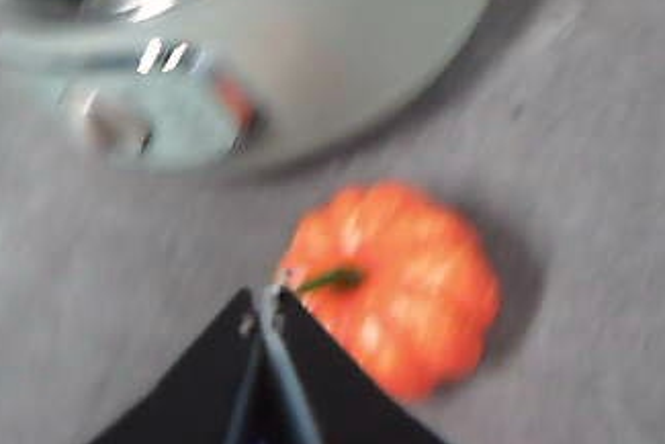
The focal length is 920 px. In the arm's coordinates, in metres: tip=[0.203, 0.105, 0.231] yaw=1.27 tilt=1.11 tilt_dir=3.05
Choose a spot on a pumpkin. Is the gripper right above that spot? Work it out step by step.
Pumpkin: pixel (395, 283)
Spot straight below the gripper: below the image
Gap right in the image ≈ -0.020 m
Gap up in the image ≈ 0.104 m
Image right, in the arm's axes = (cos(yaw), sin(yaw)) = (cos(1.27), sin(1.27)) = (0.296, 0.955)
Image up, in the arm's axes = (-sin(yaw), cos(yaw)) = (-0.955, 0.296)
Move = gap right * image right + gap up * image up = -0.020 * (0.296, 0.955) + 0.104 * (-0.955, 0.296) = (-0.105, 0.012) m
Goal = tip + move = (0.203, 0.105) + (-0.105, 0.012) = (0.098, 0.117) m
Length of the move = sqrt((-0.105)^2 + 0.012^2) = 0.106 m
Lined up (within 0.02 m)? 0.106 >= 0.02, so no
